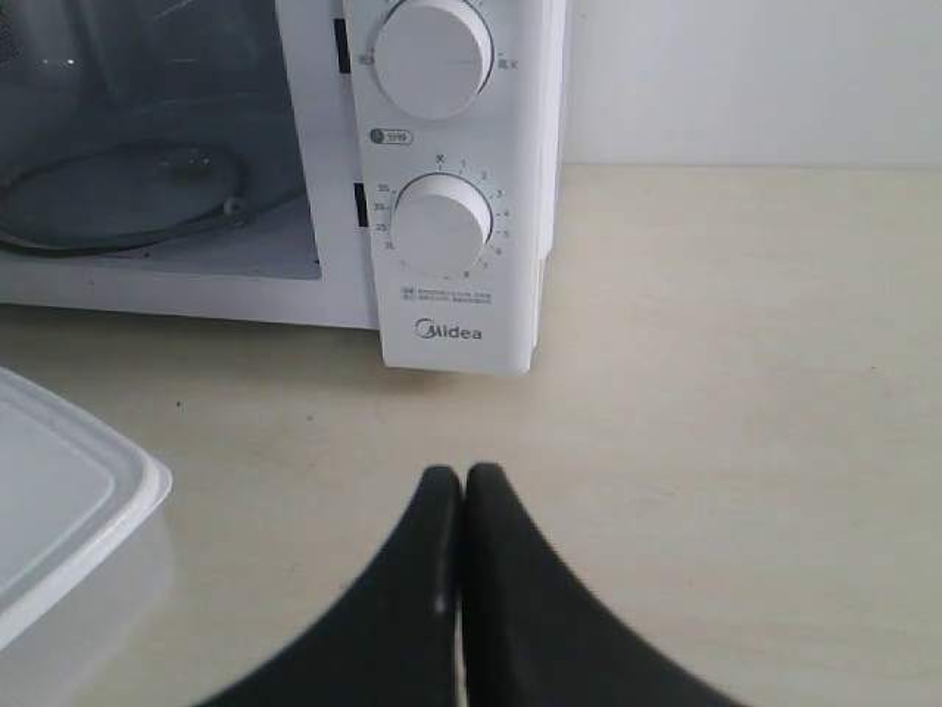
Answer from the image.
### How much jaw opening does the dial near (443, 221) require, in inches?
About 1.8 inches.

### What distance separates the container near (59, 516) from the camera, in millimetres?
About 276 millimetres.

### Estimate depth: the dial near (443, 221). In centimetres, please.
About 31.9 centimetres.

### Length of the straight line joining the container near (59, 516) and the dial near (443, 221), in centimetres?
About 19.0 centimetres.

